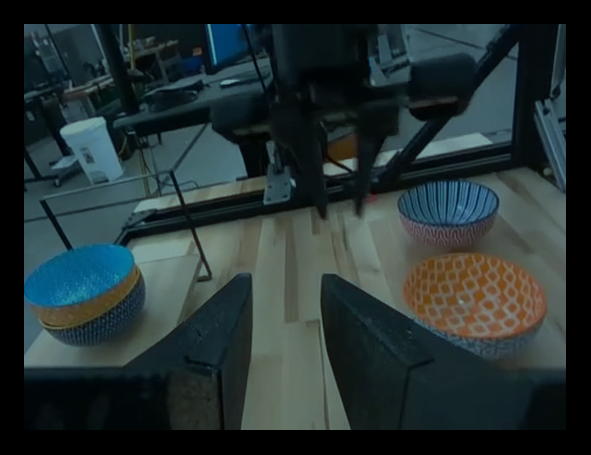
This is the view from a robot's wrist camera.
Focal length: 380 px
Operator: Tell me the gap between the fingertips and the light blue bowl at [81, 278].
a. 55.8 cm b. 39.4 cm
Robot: b. 39.4 cm
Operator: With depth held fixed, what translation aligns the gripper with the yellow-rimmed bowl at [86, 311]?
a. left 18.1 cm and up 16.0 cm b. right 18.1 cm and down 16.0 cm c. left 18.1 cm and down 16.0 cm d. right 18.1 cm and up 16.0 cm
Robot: c. left 18.1 cm and down 16.0 cm
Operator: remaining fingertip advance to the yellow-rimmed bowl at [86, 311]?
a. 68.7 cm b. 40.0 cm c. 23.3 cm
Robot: c. 23.3 cm
